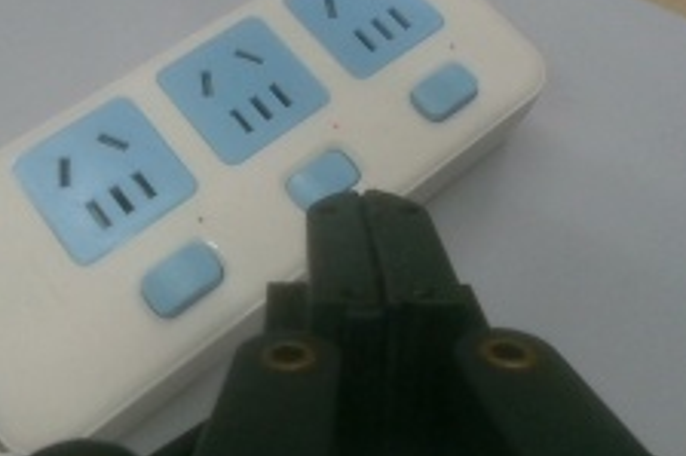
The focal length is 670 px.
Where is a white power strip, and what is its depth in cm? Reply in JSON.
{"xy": [93, 255], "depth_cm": 15.3}
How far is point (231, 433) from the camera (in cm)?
6.0
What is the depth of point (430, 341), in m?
0.080
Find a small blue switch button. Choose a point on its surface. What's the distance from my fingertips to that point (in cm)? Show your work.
Where the fingertips would meet: at (354, 240), depth ~ 11.2 cm
Small blue switch button: at (182, 276), depth ~ 15.2 cm
Ahead = object depth - fingertip depth = 15.2 - 11.2 = 4.0 cm
Right of the fingertips ~ -3.6 cm
Down from the fingertips ~ 1.1 cm
Total distance = sqrt(ahead**2 + right**2 + down**2) = sqrt(4.0**2 + (-3.6)**2 + 1.1**2) = 5.5 cm
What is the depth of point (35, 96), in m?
0.201
